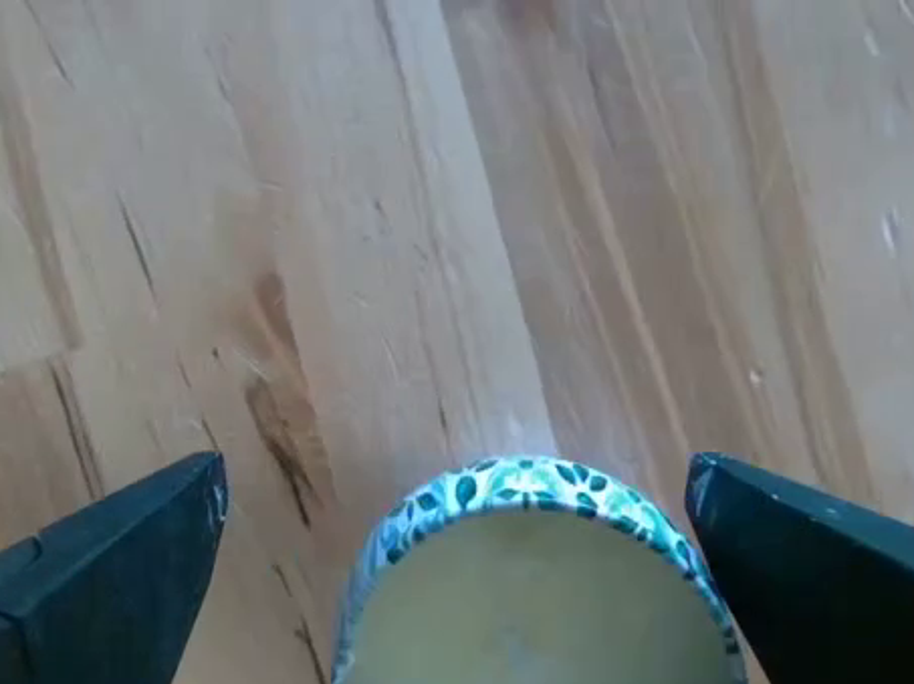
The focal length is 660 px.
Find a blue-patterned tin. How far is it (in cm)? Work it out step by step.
Position in the image: (535, 594)
Endpoints: (348, 591), (715, 591)
Size in the image = 715 − 348 = 367 px
Physical size ≈ 5.5 cm
Distance = focal length × physical size ÷ size in the image = 660 × 5.5 ÷ 367 = 9.9 cm
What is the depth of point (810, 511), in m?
0.08
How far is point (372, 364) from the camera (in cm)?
12.9
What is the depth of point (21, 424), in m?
0.14
